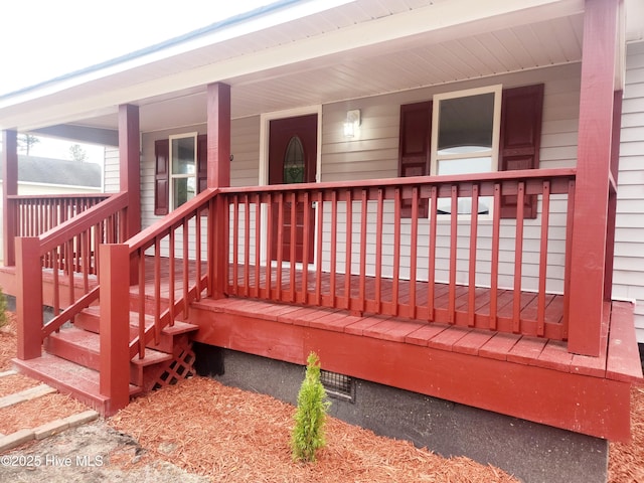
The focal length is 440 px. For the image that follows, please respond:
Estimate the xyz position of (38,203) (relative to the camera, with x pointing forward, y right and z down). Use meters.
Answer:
(5.20, -3.32, -0.44)

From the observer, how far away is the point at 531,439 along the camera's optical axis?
2.19 meters

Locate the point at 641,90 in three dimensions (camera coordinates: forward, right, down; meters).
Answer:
(3.54, 2.55, -1.21)

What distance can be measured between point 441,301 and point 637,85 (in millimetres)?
2357

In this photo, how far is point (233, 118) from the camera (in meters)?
6.01

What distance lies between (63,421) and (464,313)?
2437 millimetres

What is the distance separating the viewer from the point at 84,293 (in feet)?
13.4

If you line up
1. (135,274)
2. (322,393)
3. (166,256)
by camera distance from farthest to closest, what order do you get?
1. (166,256)
2. (135,274)
3. (322,393)

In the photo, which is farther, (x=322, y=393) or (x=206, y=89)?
(x=206, y=89)

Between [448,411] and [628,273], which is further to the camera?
[628,273]

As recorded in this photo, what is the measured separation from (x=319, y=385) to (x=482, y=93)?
326 centimetres

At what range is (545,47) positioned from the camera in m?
3.48

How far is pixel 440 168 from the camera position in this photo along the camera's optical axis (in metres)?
4.39

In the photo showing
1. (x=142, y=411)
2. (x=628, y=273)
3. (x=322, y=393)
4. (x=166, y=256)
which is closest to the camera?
(x=322, y=393)

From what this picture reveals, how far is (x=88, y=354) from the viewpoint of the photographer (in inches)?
128

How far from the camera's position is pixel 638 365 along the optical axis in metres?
2.05

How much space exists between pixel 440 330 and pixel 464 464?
70 centimetres

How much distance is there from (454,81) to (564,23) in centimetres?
130

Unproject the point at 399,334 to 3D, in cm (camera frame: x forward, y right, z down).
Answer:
(253, 44, 53)

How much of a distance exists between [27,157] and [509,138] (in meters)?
25.5

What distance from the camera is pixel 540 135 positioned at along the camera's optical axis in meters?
3.91

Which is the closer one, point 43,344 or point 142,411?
point 142,411

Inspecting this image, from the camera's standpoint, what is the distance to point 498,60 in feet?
12.4
